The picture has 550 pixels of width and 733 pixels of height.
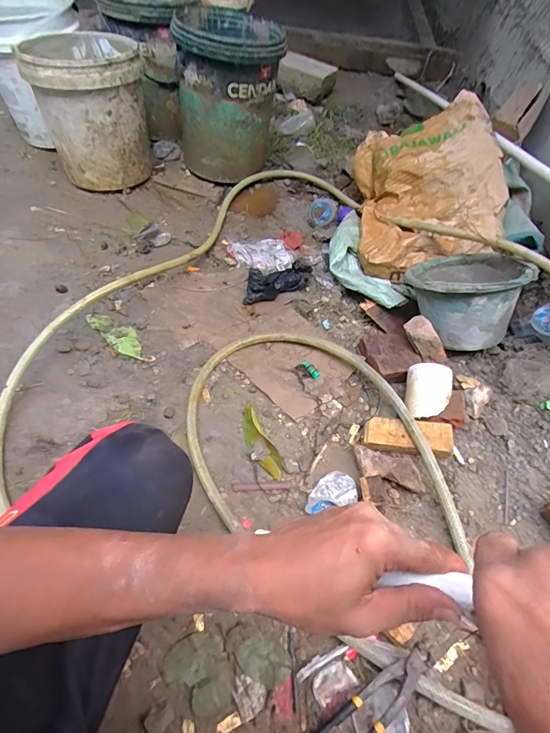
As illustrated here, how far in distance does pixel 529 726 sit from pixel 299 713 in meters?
0.529

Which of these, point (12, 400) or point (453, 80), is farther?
point (453, 80)

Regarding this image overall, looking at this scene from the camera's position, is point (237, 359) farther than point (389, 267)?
No

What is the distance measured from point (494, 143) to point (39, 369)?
1.235m

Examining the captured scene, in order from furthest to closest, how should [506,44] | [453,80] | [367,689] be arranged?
1. [453,80]
2. [506,44]
3. [367,689]

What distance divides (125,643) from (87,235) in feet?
3.417

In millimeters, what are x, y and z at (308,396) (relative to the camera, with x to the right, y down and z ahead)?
(70, 62, 841)

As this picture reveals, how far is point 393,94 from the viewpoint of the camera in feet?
6.146

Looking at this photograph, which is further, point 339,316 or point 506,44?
point 506,44

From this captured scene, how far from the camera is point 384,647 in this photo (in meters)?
0.584

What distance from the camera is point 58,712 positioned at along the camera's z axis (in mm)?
342

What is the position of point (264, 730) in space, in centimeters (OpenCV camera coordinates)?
(-1.4, 48.4, 53.3)

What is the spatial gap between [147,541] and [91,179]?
4.029ft

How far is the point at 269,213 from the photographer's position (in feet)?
4.196

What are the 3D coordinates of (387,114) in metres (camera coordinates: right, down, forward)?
(0.495, -1.111, 1.770)

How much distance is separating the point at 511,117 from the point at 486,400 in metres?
1.047

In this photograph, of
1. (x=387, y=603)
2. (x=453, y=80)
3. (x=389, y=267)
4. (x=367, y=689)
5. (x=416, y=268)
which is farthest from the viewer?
(x=453, y=80)

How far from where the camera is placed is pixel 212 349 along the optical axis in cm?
90.8

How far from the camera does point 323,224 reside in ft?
3.966

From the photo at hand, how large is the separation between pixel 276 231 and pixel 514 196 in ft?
2.181

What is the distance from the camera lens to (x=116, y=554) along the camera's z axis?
0.940 ft

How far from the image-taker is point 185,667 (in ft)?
1.846

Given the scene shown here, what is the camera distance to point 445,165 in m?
1.070
